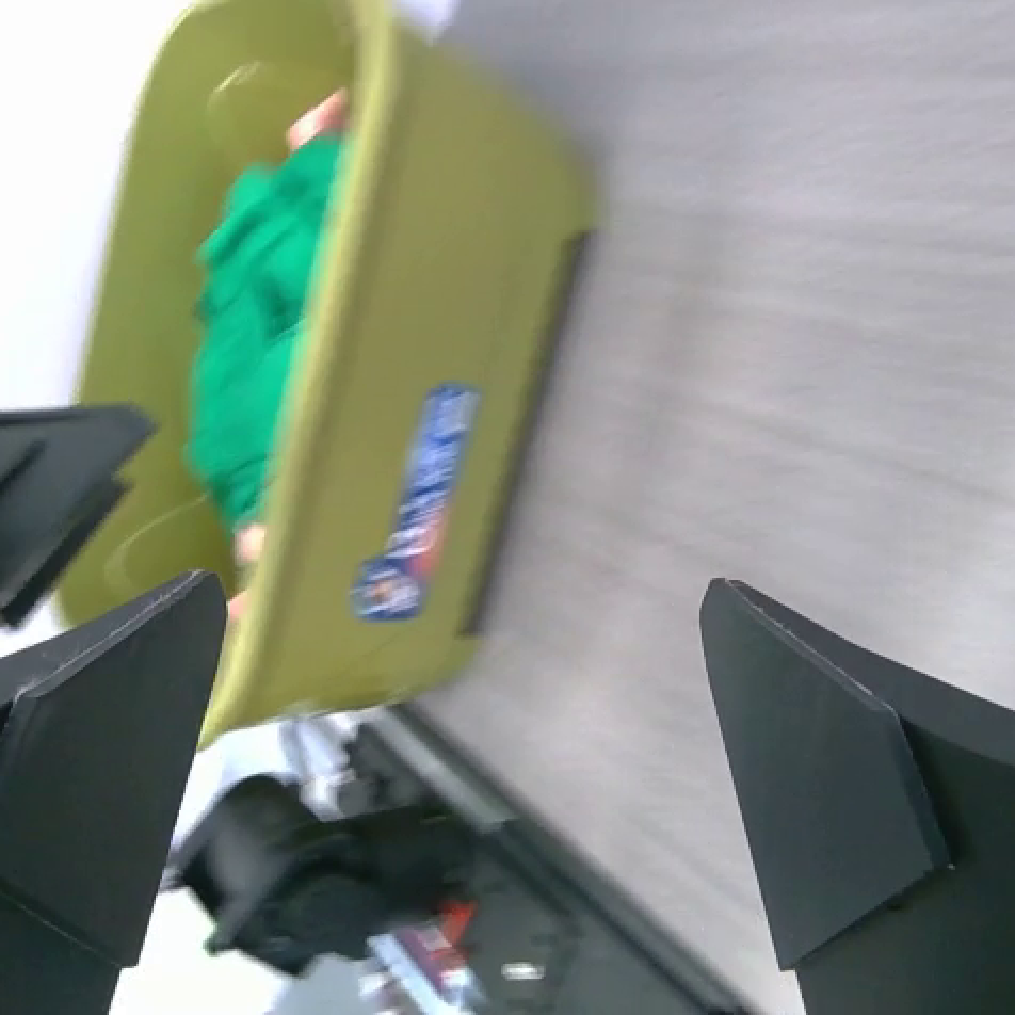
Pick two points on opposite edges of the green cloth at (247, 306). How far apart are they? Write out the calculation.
Actual span ~ 19.3 cm
Edge pixels: (209, 493), (277, 167)
Span in the image = sqrt((277 - 209)**2 + (493 - 167)**2) = 333 px
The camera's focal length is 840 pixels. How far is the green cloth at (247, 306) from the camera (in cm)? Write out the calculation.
Distance = focal length * actual span / span in the image = 840 * 19.3 / 333 = 48.7 cm
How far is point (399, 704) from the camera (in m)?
0.527
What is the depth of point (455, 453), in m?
0.425
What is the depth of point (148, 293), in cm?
55.6
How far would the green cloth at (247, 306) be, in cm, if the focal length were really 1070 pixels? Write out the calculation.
Distance = focal length * actual span / span in the image = 1070 * 19.3 / 333 = 62.0 cm
